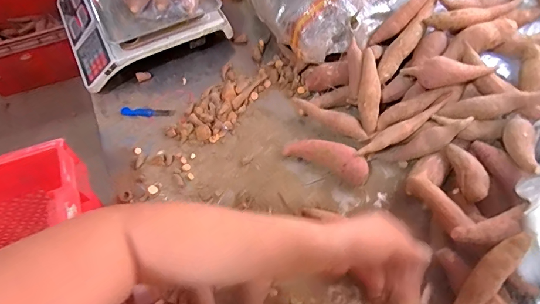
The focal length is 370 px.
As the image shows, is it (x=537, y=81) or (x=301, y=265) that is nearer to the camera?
(x=301, y=265)

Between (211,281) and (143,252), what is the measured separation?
76 mm

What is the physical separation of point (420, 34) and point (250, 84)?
321 millimetres

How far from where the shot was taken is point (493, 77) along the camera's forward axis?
63.5 cm

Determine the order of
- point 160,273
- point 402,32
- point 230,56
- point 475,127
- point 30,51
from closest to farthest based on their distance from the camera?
point 160,273, point 475,127, point 402,32, point 230,56, point 30,51

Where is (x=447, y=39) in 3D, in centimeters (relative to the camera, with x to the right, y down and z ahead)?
(31.8, -20.1, 69.4)

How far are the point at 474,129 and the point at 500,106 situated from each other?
0.050 metres

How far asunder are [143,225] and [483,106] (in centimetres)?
55.5

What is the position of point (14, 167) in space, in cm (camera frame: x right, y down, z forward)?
(-39.3, 2.4, 54.3)

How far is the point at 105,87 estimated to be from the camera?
0.764 metres

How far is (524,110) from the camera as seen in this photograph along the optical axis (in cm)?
61.0

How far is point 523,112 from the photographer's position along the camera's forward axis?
61.3cm

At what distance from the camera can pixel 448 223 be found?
561 mm

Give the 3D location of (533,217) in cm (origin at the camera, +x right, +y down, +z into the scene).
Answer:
(34.3, 8.6, 49.8)

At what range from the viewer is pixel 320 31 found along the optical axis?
706 millimetres

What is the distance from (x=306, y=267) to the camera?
1.254 ft

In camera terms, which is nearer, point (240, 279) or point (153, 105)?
point (240, 279)

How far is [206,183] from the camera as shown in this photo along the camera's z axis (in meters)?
0.665

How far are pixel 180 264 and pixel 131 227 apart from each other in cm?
6.1

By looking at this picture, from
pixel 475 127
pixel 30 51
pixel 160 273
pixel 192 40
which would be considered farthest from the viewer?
pixel 30 51

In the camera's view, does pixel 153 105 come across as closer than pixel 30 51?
Yes

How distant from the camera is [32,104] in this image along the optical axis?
186.7cm

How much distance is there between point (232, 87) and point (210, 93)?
4.9cm
